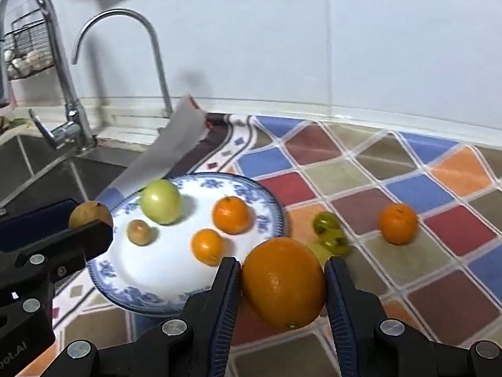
- If the image is cropped to the columns between its right edge and the green apple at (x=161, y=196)'s center, is the orange at (x=284, y=288)'s center inside the crop?
1: no 2: yes
- 2
- Which vertical line of a 3x3 composition grid lies farther from the plate at (x=152, y=280): left or right?
1: left 2: right
- 2
- If a ripple spread out evenly in all directions from the camera, which object would it pass second, the green apple or the orange at (x=284, y=288)?
1: the orange 2: the green apple
- 2
- Would denying that the green apple is to the left of the orange at (x=284, y=288) be a mistake?
1: yes 2: no
- 1
- If the lens is focused on the green apple, should I tell the photographer to turn the focus farther or nearer to sharpen the orange at (x=284, y=288)?
1: farther 2: nearer
- 2
